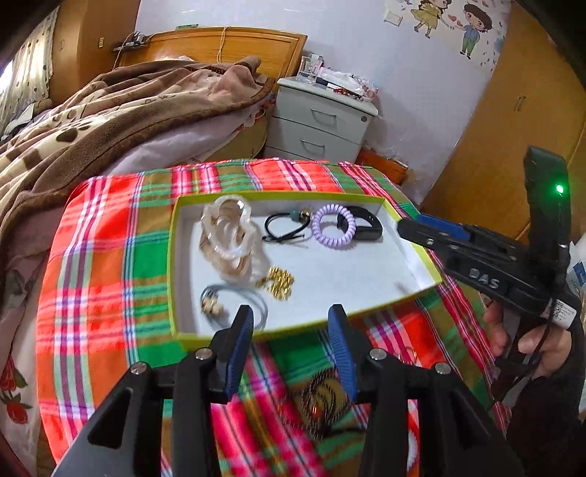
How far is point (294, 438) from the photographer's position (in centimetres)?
12.5

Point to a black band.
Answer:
(364, 224)

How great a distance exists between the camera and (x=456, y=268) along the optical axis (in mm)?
113

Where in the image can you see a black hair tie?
(286,228)

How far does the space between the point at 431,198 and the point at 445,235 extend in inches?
54.25

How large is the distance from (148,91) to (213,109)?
0.48m

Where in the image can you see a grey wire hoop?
[234, 301]

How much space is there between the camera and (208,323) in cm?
16.5

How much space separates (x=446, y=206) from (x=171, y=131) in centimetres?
132.5

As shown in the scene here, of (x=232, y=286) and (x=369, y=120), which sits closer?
(x=232, y=286)

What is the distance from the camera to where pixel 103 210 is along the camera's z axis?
201 millimetres

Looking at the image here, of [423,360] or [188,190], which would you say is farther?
[188,190]

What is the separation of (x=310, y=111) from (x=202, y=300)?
0.84 meters

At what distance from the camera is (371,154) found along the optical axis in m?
1.02

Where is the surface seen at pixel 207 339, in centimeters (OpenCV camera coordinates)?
(-5.3, 5.5, 13.0)

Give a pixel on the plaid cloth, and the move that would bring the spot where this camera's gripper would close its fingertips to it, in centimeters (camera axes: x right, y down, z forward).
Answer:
[99, 264], offset (-18.9, -2.3, 3.4)

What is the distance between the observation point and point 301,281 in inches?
8.47

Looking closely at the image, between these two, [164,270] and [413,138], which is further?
[413,138]

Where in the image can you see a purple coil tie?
(335, 228)

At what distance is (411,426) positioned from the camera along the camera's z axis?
14.0cm

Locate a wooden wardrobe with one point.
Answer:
(513, 121)

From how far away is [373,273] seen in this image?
24.7cm

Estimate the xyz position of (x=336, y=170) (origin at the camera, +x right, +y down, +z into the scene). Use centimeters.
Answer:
(8.4, -14.6, 37.8)
